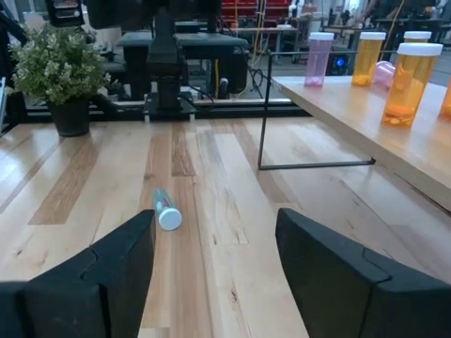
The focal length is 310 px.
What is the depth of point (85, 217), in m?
0.389
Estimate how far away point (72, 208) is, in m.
0.405
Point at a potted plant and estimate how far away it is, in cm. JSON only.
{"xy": [58, 76], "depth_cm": 53.7}
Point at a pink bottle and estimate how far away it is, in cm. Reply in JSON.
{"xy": [321, 38], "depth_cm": 35.7}
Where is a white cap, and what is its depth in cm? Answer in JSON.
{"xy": [417, 50], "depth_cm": 22.4}
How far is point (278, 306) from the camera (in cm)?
26.7
